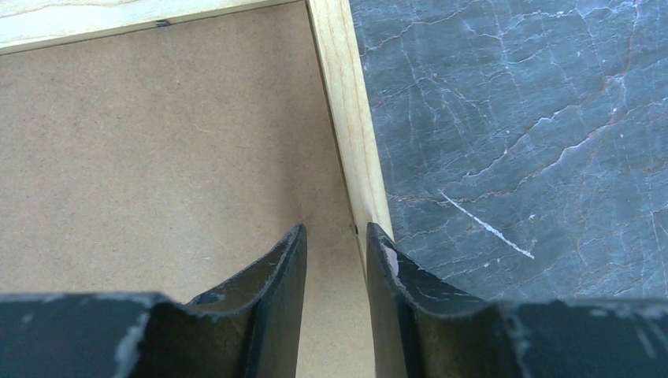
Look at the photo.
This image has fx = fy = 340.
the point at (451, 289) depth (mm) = 81
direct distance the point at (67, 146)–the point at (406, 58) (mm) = 148
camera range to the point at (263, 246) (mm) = 154
